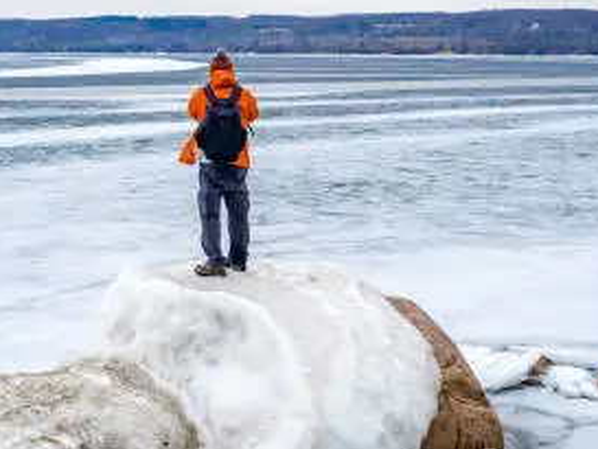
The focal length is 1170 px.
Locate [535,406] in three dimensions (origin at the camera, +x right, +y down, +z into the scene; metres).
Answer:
(1.15, 0.88, 5.62)

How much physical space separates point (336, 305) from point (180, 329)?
66cm

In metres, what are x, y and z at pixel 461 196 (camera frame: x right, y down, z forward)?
(1.76, -0.31, 12.69)

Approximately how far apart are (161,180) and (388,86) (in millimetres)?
24972

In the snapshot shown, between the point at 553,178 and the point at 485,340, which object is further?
the point at 553,178

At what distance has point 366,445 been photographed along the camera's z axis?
428cm

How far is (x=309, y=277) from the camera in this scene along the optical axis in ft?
17.8

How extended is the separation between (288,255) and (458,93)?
25.1 metres

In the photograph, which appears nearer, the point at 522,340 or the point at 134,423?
the point at 134,423

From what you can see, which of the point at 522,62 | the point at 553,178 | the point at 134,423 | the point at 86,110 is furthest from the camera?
the point at 522,62

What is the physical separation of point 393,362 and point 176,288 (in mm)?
991

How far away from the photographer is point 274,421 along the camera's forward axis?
433 cm

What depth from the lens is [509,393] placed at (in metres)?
5.80

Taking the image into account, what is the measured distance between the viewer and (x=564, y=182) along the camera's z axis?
13874mm

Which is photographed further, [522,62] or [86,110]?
[522,62]

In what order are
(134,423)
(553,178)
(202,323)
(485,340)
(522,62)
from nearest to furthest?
(134,423) → (202,323) → (485,340) → (553,178) → (522,62)

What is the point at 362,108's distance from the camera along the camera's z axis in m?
27.2

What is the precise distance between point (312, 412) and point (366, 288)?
1166 mm

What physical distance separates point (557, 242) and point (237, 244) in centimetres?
490

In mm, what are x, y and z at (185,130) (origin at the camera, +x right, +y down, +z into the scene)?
(-2105, -1737, 21817)

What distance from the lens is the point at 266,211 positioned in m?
11.7

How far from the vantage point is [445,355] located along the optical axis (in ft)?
16.8

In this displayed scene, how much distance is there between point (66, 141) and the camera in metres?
19.2
